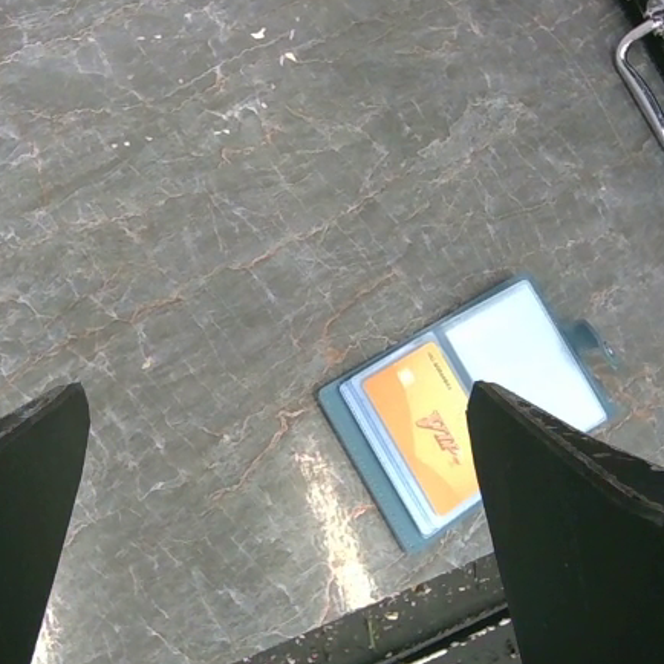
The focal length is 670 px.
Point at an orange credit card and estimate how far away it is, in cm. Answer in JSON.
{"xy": [416, 397], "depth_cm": 37.8}
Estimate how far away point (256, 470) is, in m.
0.359
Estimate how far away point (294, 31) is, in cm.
43.5
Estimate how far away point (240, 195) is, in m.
0.397
